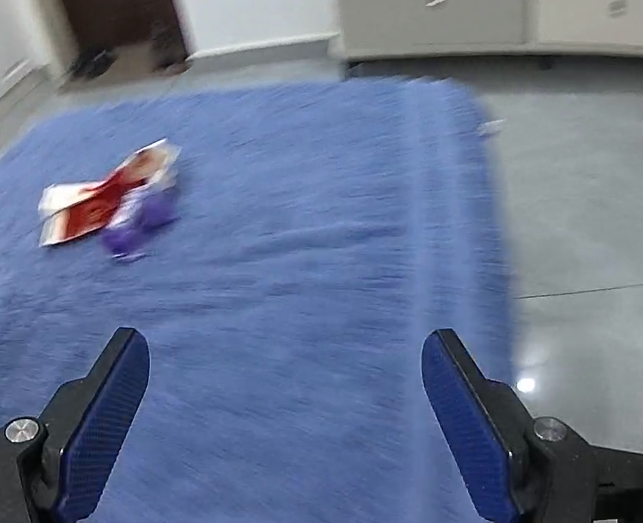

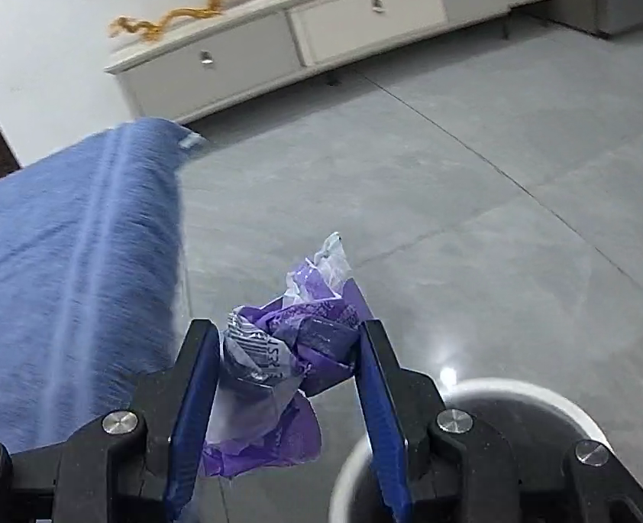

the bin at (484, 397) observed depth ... 42.0 cm
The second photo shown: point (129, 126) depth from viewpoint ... 57.9 cm
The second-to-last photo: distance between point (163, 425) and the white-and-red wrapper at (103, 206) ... 21.0 cm
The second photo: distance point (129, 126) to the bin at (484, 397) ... 54.3 cm
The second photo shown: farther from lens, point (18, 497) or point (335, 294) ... Point (335, 294)
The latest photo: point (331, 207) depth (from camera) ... 115.7 cm
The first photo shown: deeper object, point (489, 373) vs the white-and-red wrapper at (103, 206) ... The white-and-red wrapper at (103, 206)
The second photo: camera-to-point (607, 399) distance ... 61.0 cm
